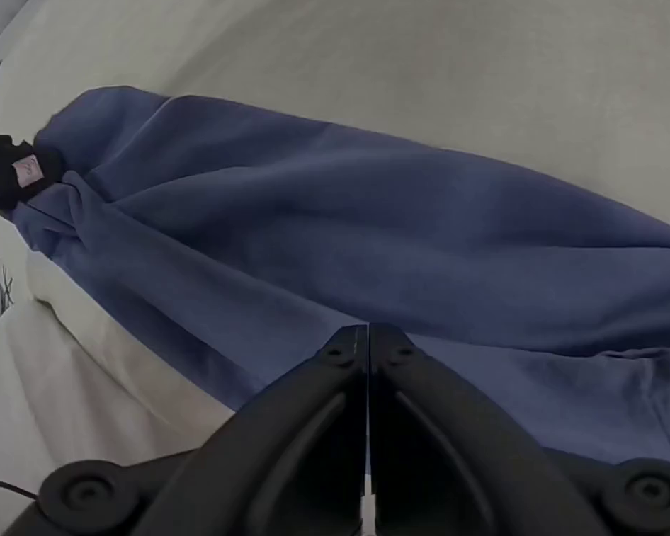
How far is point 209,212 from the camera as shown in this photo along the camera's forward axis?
0.222 m

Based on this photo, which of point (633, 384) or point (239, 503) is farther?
point (633, 384)

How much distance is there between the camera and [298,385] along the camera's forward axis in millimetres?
83

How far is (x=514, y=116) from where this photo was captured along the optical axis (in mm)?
197

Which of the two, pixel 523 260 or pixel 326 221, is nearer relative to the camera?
pixel 523 260

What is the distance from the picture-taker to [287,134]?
0.757ft

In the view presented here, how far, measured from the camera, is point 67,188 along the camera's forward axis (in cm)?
25.5

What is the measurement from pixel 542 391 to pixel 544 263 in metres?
0.058

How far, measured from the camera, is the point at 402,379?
0.267 feet

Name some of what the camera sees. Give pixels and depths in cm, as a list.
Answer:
- short-sleeved shirt (421,247): 19.0 cm

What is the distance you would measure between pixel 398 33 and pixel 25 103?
491 millimetres

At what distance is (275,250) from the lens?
0.215m

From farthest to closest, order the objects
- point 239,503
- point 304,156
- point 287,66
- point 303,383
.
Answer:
point 287,66 > point 304,156 > point 303,383 > point 239,503

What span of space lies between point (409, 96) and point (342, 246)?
10.0 centimetres

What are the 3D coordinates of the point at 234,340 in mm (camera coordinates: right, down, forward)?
(-51, 38, 202)

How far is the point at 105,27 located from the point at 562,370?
1.859ft

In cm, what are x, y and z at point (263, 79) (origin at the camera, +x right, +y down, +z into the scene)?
(-5.3, -13.2, 26.2)

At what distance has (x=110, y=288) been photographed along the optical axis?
0.776 feet
